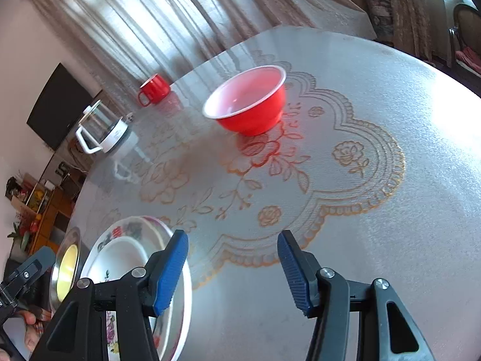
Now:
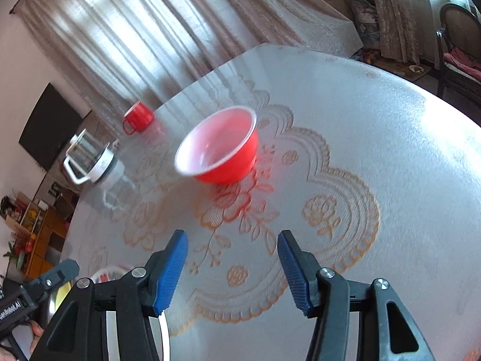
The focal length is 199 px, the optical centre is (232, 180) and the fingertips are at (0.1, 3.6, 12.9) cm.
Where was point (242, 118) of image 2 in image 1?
[270, 74]
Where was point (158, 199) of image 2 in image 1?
[179, 155]
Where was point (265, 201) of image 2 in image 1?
[294, 147]
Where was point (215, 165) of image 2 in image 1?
[246, 108]
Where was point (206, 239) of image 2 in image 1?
[234, 185]
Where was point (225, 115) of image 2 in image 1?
[253, 73]
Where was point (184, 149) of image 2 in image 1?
[212, 101]
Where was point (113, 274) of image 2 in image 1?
[129, 225]
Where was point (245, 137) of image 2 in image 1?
[275, 88]
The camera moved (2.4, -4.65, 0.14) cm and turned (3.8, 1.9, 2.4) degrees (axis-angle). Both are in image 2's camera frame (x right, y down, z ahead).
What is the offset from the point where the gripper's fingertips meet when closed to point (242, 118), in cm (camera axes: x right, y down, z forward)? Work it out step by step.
In image 1: (270, 74)
Lens distortion: too large to triangulate
Estimated depth ≈ 24.1 cm
Right of the camera ≈ 1.2 cm
Down from the camera ≈ -7.8 cm
Offset = (right, down, depth) - fingertips = (1.2, -7.8, 24.1) - (0.1, 3.6, 12.9) = (1.1, -11.4, 11.2) cm
Between the fingers? no
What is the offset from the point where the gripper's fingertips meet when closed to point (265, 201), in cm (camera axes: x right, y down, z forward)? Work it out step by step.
In image 1: (294, 147)
Lens distortion: small
With the camera's turn undone = (294, 147) rotated by (-3.8, -1.9, -2.4) degrees = (285, 158)
Disparity in y = 158 - 201 = -43 px
Pixels from centre = 158 - 180 = -22 px
Depth = (focal length · move down - pixels from centre · move ahead) / disparity = (199 · (-4.65) - (-22) · 0.14) / (-43) = (-925.35 - (-3.08)) / (-43) = -922.27 / (-43) = 21.4 cm
Right of the camera = (x - centre x) · depth / focal length = (265 - 232) · 21.4 / 199 = 3.5 cm
Down from the camera = (y - centre y) · depth / focal length = (201 - 180) · 21.4 / 199 = 2.3 cm
Offset = (right, down, depth) - fingertips = (3.5, 2.3, 21.4) - (0.1, 3.6, 12.9) = (3.4, -1.3, 8.5) cm
Between the fingers? no
